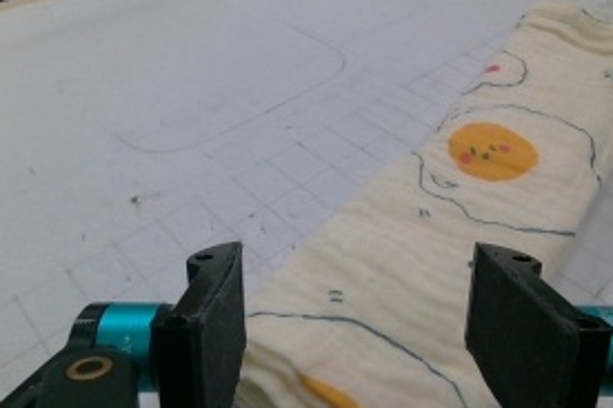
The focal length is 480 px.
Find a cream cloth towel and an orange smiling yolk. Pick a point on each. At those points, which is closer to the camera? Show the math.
Cream cloth towel: at (360, 384), depth ≈ 12.7 cm
Orange smiling yolk: at (496, 156), depth ≈ 18.9 cm
Depths: 12.7 < 18.9
Closer: cream cloth towel
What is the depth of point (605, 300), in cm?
17.1
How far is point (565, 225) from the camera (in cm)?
16.7
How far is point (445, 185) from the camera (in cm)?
17.9
